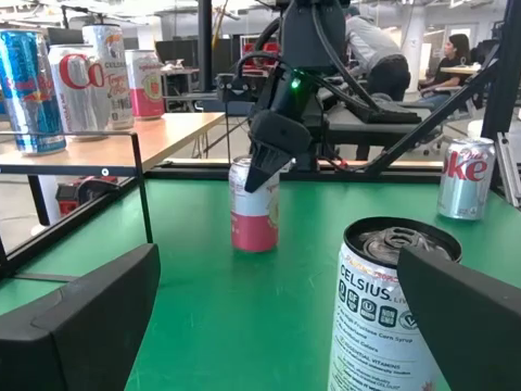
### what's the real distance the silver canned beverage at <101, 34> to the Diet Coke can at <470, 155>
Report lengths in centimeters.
About 55.1 centimeters, straight-line.

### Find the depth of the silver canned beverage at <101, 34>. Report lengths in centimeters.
It's 47.4 centimeters away.

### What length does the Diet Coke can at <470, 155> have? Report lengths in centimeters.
That's around 12.3 centimeters.

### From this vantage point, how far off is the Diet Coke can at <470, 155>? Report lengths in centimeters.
The Diet Coke can at <470, 155> sits about 51.2 centimeters away.

